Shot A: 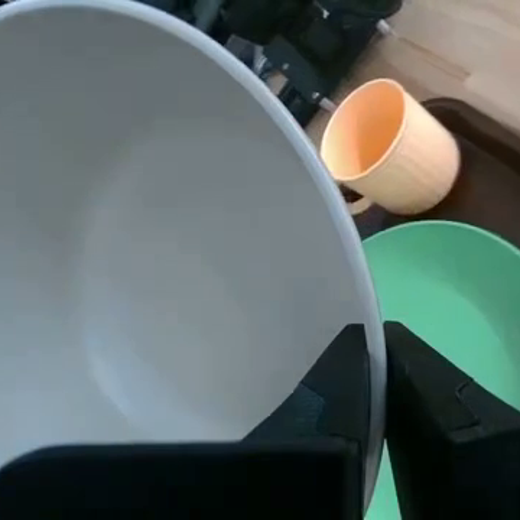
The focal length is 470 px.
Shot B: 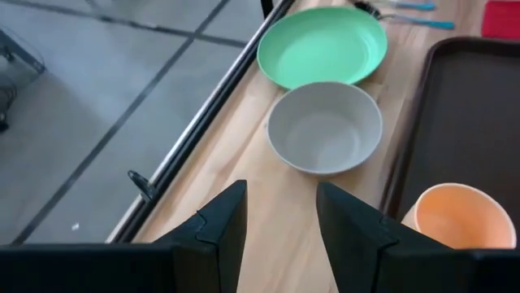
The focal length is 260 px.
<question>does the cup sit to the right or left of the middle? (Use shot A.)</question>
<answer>right</answer>
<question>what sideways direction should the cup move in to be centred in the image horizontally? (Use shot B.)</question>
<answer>left</answer>
